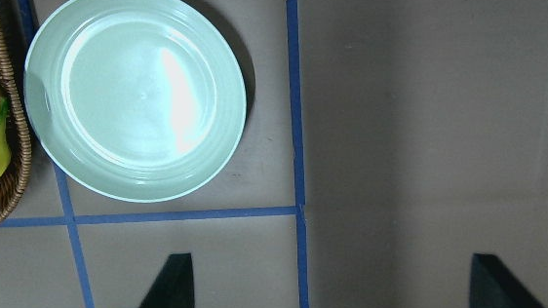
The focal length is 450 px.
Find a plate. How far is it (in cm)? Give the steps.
Location: (136, 86)
Edges: (24, 94), (245, 94)
Size in the image = 245 - 24 = 221 px
Actual size ≈ 19.7 cm
Depth = focal length × actual size / size in the image = 450 × 19.7 / 221 = 40.1 cm
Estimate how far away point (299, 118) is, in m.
0.431
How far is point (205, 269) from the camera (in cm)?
47.8
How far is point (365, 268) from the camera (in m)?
0.478
